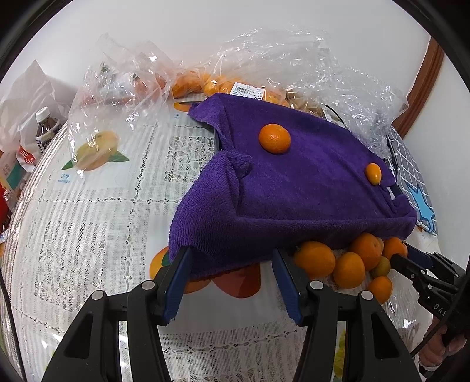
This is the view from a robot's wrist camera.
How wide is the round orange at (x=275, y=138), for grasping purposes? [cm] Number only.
4.0
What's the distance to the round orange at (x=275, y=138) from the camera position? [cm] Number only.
19.7
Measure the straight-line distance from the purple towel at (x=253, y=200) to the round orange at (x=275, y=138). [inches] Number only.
3.4
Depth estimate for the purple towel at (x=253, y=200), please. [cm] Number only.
16.5
